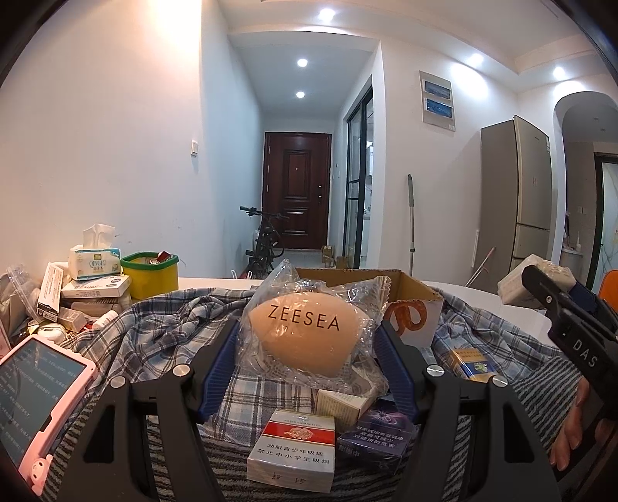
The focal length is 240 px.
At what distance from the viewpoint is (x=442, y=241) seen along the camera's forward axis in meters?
1.67

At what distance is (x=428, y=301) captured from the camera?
284mm

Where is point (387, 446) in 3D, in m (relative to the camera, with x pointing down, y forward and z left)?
(0.136, 0.127, -0.057)

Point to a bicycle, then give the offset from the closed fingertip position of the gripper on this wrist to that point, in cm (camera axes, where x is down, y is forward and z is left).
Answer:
[267,239], offset (-25.3, 236.4, 43.9)

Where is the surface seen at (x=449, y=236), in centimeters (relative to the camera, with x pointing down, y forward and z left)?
(-19.0, 166.2, -112.9)

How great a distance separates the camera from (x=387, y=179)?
5.077 ft

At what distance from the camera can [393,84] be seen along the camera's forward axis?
135.7cm

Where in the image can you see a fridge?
(516,192)

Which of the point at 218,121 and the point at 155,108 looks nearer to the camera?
the point at 155,108

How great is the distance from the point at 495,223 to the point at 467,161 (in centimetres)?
55.8

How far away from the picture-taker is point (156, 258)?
19.92 inches

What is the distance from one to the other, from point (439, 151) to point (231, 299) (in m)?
1.82

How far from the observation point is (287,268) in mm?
131

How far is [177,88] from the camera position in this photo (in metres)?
0.84

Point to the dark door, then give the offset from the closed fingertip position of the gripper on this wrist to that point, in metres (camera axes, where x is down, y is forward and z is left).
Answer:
[297,189], offset (-1.296, 3.981, 0.194)

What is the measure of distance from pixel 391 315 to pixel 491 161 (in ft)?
6.49

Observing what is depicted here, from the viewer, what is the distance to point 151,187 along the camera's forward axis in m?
0.84

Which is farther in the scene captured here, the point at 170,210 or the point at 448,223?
the point at 448,223

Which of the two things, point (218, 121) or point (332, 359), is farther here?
point (218, 121)

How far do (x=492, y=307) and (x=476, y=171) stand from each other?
1.67 metres
